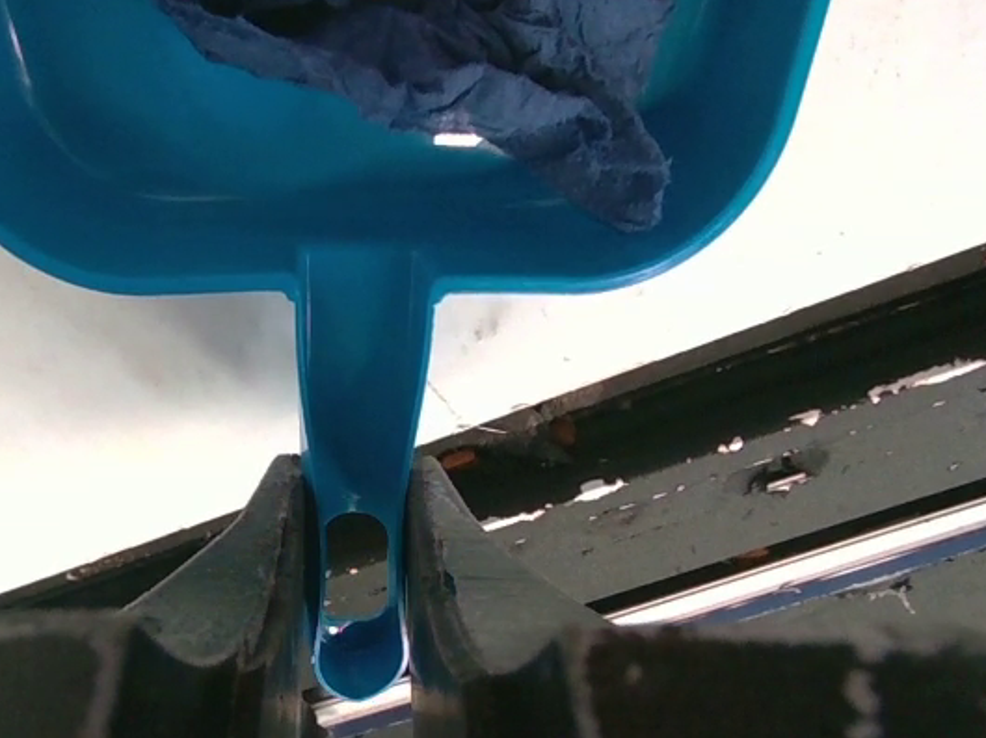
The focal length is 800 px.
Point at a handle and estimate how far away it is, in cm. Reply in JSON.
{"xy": [363, 307], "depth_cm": 12.0}
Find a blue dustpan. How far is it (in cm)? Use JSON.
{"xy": [160, 173], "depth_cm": 12.7}
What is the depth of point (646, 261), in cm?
11.7
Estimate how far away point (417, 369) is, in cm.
12.2
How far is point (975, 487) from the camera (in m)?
0.194
